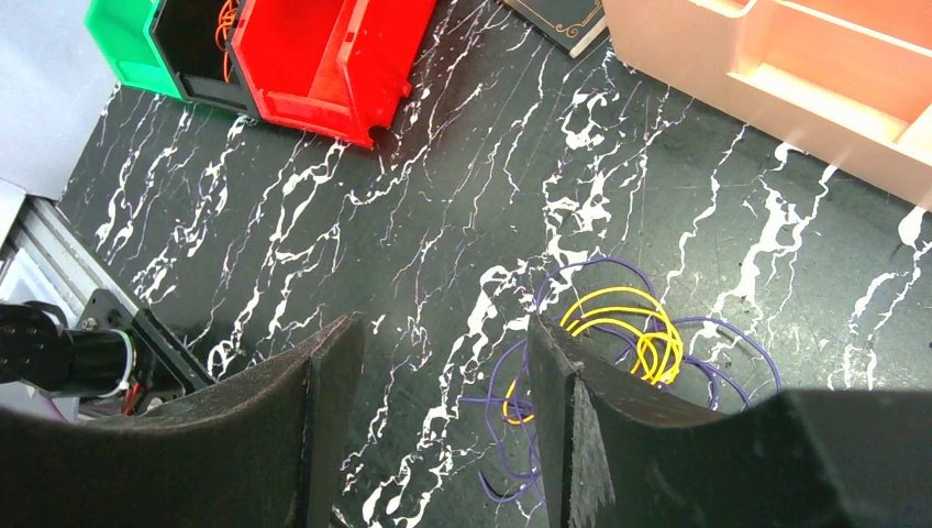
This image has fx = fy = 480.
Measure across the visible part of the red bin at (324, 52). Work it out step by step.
True span ≈ 13.3 cm
Edges: (242, 73), (409, 73)
Span in the image = 409 − 242 = 167 px
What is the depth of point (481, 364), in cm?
32.0
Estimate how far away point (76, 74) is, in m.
0.588
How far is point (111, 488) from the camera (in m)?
0.047
